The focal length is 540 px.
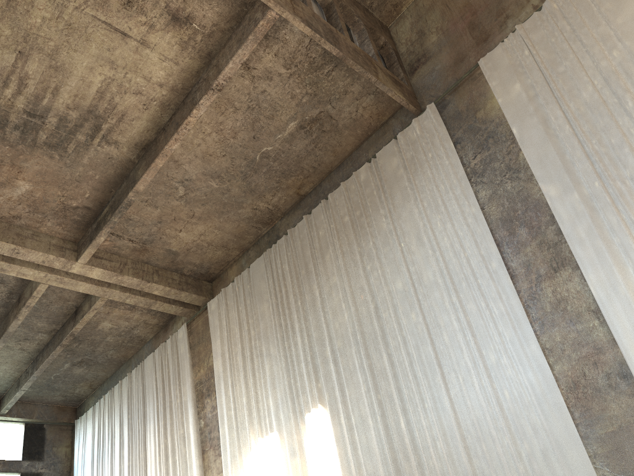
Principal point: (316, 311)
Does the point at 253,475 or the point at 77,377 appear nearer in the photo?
the point at 253,475

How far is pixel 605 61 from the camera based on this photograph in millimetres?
7690

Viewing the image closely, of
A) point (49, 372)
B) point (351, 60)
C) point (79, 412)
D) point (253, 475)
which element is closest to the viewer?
point (351, 60)

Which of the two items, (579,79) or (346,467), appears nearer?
(579,79)

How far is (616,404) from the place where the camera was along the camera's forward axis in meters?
6.79

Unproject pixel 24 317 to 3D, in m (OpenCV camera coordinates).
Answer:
(-7.40, 0.15, 13.76)

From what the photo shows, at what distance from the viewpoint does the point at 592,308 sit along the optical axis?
23.8 ft

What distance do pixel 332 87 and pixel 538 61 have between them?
3589 mm

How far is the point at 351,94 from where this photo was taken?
1038 centimetres

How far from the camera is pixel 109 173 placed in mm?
10967

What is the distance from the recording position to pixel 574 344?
24.1 ft

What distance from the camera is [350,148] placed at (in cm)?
1156

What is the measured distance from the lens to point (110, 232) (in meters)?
12.5

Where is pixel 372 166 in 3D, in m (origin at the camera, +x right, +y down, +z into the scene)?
(1.12, -2.92, 10.95)

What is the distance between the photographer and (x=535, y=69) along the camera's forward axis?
852 cm

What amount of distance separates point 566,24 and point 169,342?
12.1m

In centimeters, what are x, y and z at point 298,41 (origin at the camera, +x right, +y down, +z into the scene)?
(-31, -459, 924)

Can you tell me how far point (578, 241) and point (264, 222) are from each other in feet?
24.8

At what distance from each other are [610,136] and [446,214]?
8.68 feet

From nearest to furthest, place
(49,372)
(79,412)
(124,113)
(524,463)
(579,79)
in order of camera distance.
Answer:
(524,463) < (579,79) < (124,113) < (49,372) < (79,412)

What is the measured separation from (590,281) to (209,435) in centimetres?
940

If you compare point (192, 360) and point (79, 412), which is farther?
point (79, 412)

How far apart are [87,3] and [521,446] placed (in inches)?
353
